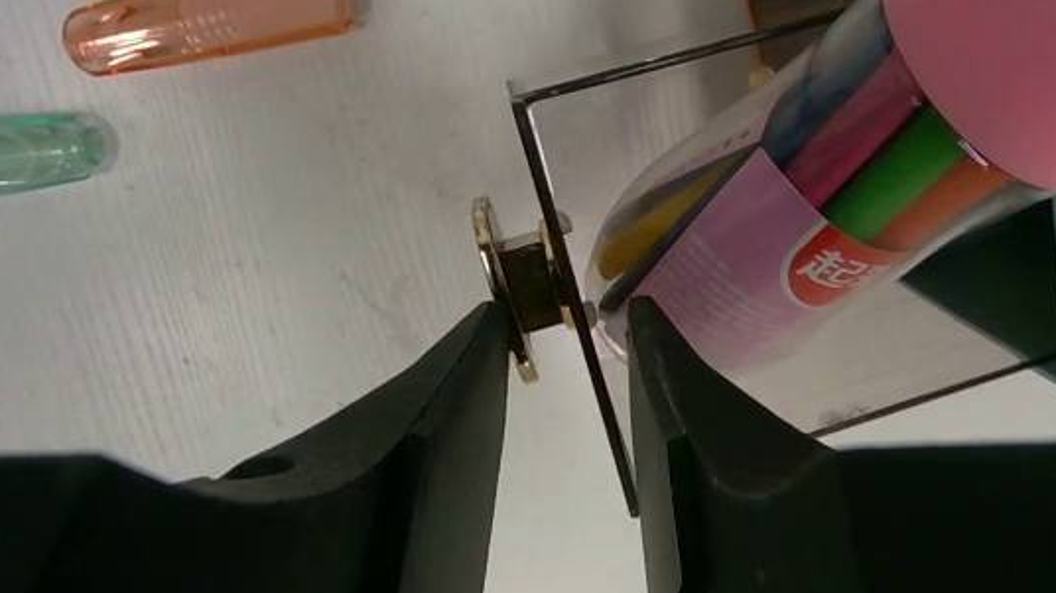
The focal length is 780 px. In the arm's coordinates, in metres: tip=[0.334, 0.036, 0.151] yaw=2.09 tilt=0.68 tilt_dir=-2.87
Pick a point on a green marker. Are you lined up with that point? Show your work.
Green marker: at (926, 148)
Where the gripper would land if lowered straight down: (559, 302)
Offset right in the picture ≈ 0.047 m
Offset up in the picture ≈ 0.036 m
Picture right, in the arm's axes = (cos(yaw), sin(yaw)) = (cos(2.09), sin(2.09)) = (-0.496, 0.868)
Picture up, in the arm's axes = (-sin(yaw), cos(yaw)) = (-0.868, -0.496)
Move = offset right × picture right + offset up × picture up = 0.047 × (-0.496, 0.868) + 0.036 × (-0.868, -0.496) = (-0.055, 0.023) m
New position = tip + move = (0.334, 0.036) + (-0.055, 0.023) = (0.279, 0.059) m
Length of the move = √((-0.055)² + 0.023²) = 0.060 m
Lined up (within 0.02 m)? 0.060 ≥ 0.02, so no
